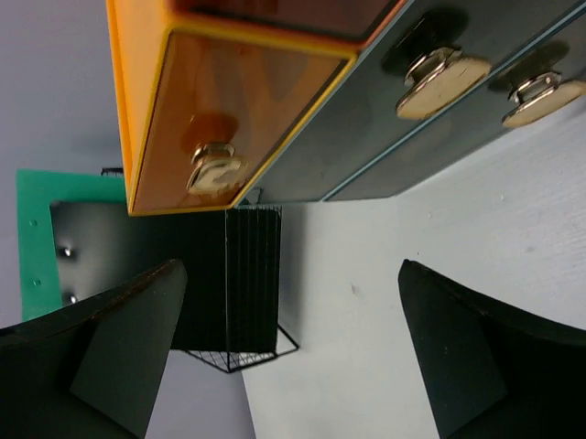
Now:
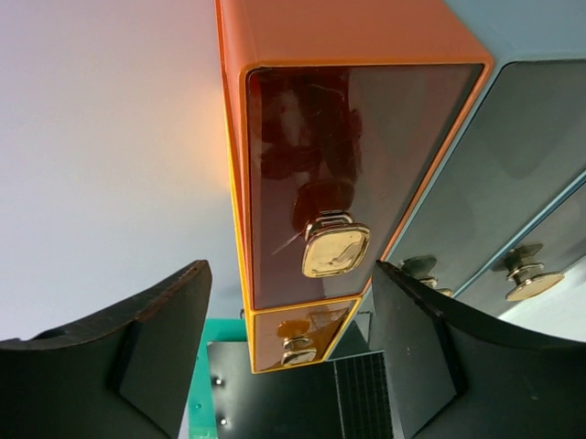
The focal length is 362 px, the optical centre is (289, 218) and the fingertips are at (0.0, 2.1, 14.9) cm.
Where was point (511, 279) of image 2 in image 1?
[514, 97]
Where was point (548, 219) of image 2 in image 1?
out of view
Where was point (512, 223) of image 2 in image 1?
out of view
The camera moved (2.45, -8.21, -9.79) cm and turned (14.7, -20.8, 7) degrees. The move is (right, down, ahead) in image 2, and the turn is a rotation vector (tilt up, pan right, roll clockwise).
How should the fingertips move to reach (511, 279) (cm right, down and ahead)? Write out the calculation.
Same point in image 1: (514, 97)
Lens distortion: small
Without the rotation = (514, 97) rotated by (-14.7, 20.8, -7) degrees = (713, 127)
Disparity in x = 713 - 511 = 202 px
Pixels from centre = 713 - 289 = 424 px
Depth = (focal length · move right - pixels from centre · move ahead) / disparity = (362 · 2.45 - 424 · (-9.79)) / 202 = (886.9 - (-4150.96)) / 202 = 5037.86 / 202 = 24.9 cm
Right of the camera ≈ 15.4 cm
Down from the camera ≈ 4.3 cm
Offset = (right, down, depth) - fingertips = (15.4, 4.3, 24.9) - (0.0, 2.1, 14.9) = (15.4, 2.2, 10.0) cm
Between the fingers? no
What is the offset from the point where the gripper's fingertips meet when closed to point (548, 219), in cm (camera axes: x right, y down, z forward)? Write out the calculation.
Same point in image 1: out of view, so can't triangulate
Depth ≈ 19.1 cm
Right of the camera = (x - centre x) · depth / focal length = (548 - 289) · 19.1 / 362 = 13.7 cm
Down from the camera = (y - centre y) · depth / focal length = (219 - 218) · 19.1 / 362 = 0.1 cm
Offset = (right, down, depth) - fingertips = (13.7, 0.1, 19.1) - (0.0, 2.1, 14.9) = (13.7, -2.0, 4.2) cm
Between the fingers? no
